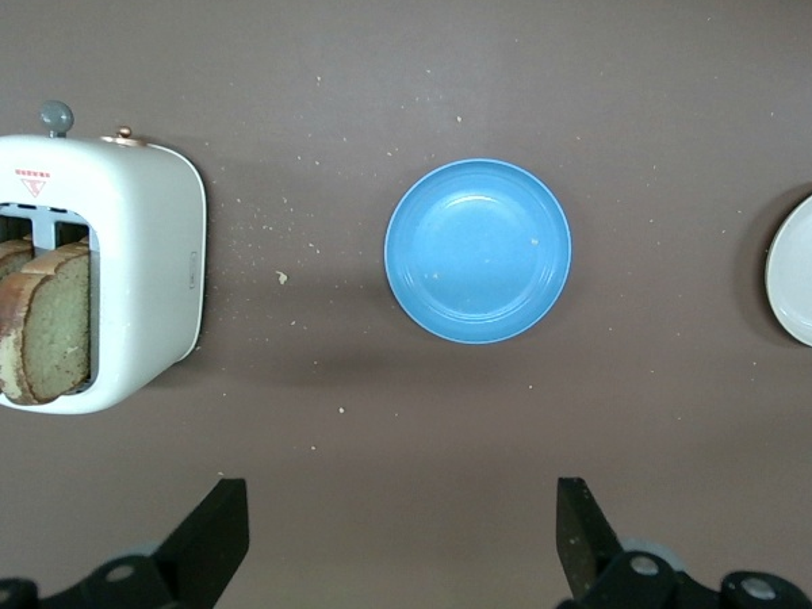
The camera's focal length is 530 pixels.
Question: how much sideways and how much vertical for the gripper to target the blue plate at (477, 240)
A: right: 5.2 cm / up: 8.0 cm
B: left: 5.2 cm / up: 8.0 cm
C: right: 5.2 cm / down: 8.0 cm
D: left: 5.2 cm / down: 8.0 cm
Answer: A

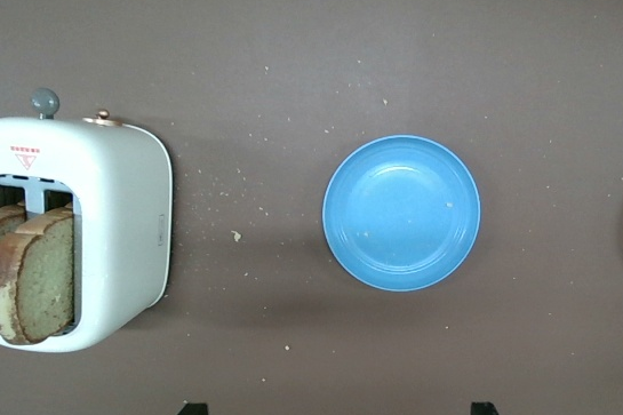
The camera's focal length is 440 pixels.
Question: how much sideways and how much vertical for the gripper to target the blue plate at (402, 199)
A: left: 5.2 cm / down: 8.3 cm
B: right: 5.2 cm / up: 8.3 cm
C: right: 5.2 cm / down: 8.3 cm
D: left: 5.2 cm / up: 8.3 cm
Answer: B

